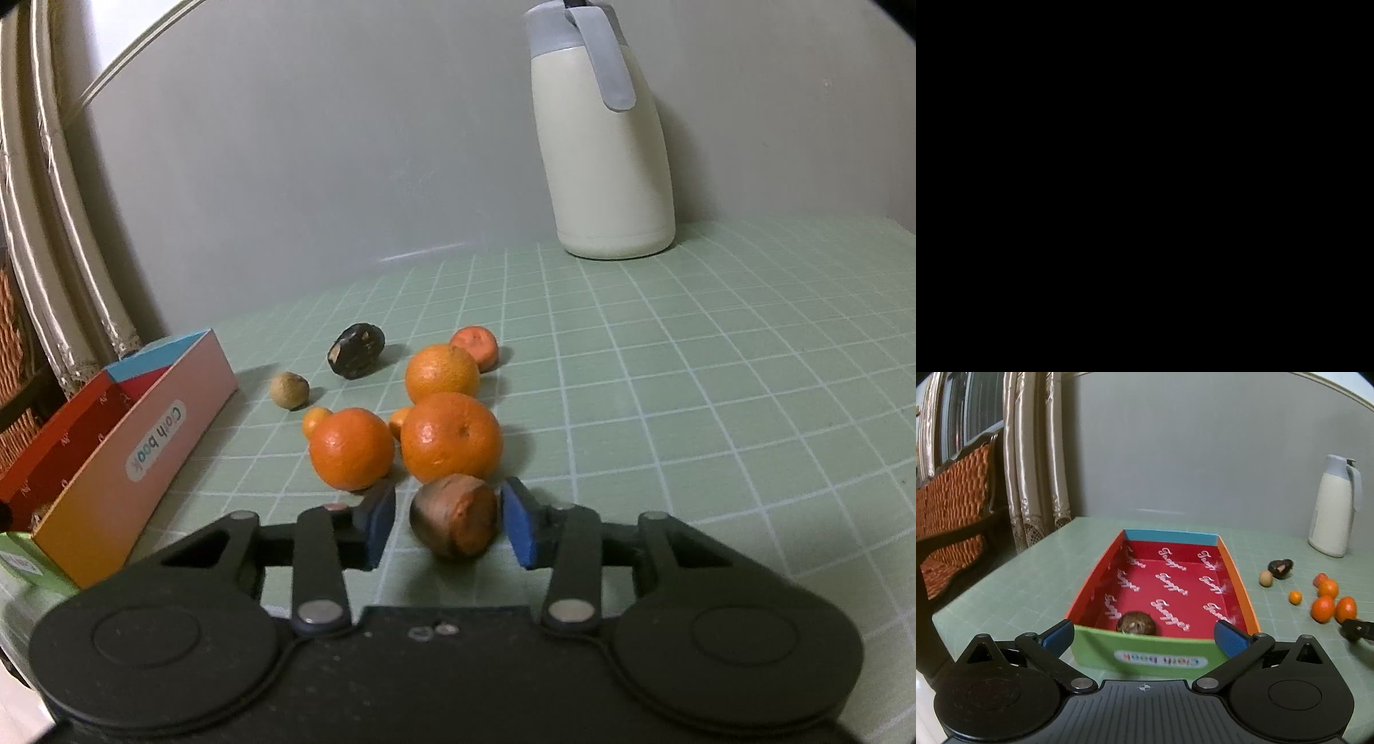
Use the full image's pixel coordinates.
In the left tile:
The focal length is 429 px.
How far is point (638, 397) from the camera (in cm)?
20.4
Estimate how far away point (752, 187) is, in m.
0.396
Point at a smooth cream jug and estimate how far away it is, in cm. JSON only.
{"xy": [607, 156], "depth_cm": 31.7}
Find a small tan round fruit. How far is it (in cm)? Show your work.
Position in the image: (289, 391)
Opposite edges: (281, 409), (297, 373)
Size in the image = sqrt((297 - 281)^2 + (409 - 373)^2) = 39 px
Actual size: about 2.6 cm
Distance from the camera = focal length * actual size / size in the image = 429 * 2.6 / 39 = 28.6 cm
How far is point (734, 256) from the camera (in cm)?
32.5
